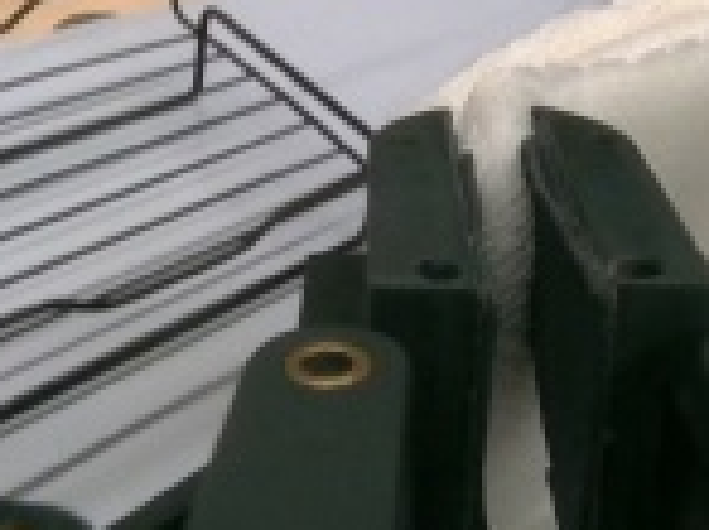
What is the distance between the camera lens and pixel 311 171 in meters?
0.42

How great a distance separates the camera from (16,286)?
0.35 metres

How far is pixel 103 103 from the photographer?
16.87 inches

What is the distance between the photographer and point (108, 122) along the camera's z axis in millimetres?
418

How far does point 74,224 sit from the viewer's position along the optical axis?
374 millimetres

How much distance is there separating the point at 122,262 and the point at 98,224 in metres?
0.02

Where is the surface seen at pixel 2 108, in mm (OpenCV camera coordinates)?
(-139, -63, 414)

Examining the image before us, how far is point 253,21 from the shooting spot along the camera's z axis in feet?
1.62

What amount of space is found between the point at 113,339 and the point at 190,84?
15.0 centimetres

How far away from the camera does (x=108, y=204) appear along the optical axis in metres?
0.38

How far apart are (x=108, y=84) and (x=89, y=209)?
8.1cm

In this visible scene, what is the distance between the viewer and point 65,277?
354 mm

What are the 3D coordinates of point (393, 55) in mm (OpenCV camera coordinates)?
(19, -100, 493)

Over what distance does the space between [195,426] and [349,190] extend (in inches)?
5.03

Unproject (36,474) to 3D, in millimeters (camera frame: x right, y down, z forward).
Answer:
(-87, 57, 298)

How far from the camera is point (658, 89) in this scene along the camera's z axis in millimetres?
122

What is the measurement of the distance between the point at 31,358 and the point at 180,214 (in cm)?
8.3

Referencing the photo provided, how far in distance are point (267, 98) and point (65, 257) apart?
0.420ft
